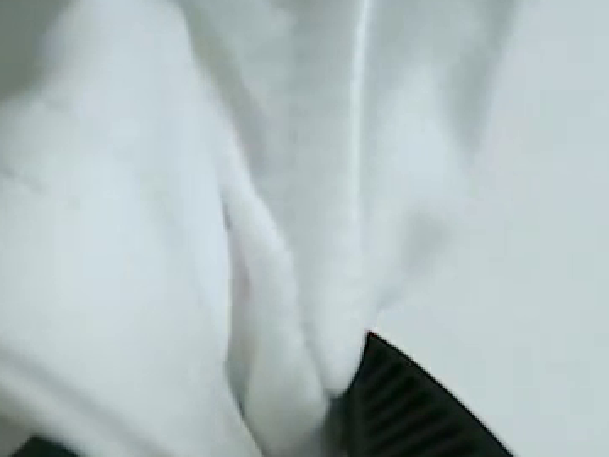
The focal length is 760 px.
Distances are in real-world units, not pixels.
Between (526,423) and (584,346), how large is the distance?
0.044 m

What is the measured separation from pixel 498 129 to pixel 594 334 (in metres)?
0.094

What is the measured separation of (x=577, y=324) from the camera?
1.030 feet

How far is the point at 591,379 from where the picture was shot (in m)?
0.311

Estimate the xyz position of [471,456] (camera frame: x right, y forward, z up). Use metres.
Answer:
(0.021, 0.097, -0.029)

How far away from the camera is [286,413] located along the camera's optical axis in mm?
126

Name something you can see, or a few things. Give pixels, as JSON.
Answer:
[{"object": "white shirt", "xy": [95, 156]}]

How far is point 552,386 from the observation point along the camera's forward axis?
11.96 inches

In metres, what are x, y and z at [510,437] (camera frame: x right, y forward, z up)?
(0.079, 0.291, -0.080)

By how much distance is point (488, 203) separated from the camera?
1.012 ft

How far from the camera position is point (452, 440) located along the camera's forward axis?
0.331 ft

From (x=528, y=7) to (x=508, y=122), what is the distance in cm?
5.7

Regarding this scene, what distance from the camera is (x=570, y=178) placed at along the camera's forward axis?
12.87 inches

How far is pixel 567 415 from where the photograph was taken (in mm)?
304
